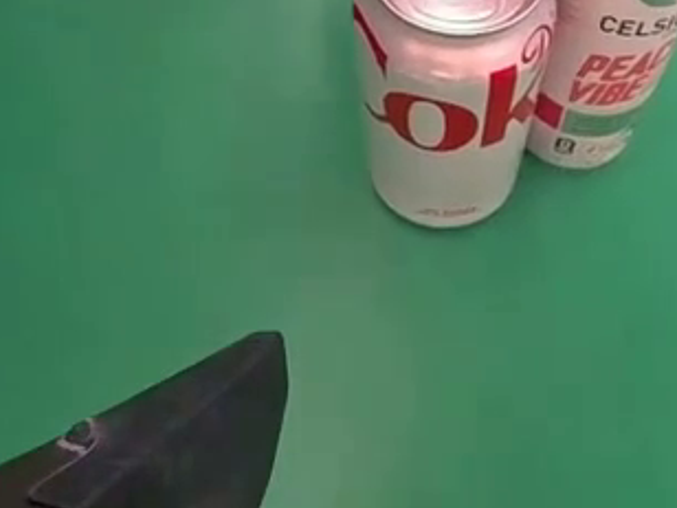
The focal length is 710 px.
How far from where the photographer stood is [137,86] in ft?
1.16

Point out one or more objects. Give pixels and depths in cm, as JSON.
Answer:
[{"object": "silver-white can", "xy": [449, 58], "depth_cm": 20.7}]

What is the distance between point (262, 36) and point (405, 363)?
0.18 m

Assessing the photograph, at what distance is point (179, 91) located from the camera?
13.76 inches

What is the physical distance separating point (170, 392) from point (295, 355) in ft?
0.67

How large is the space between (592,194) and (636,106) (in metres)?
0.05

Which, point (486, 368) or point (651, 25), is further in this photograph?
point (486, 368)

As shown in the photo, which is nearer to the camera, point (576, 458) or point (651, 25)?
point (651, 25)

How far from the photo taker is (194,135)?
1.111ft

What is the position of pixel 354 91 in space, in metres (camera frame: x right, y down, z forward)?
(0.009, -0.076, 0.341)

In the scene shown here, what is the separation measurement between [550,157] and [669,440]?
0.427 ft

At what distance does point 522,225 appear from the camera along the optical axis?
1.003ft

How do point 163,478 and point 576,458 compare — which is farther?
point 576,458

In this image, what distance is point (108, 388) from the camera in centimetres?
29.5

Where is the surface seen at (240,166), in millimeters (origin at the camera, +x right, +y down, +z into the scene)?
(-41, -39, 330)

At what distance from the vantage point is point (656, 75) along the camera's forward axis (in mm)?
253

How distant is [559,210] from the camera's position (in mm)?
307

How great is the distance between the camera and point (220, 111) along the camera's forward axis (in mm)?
343
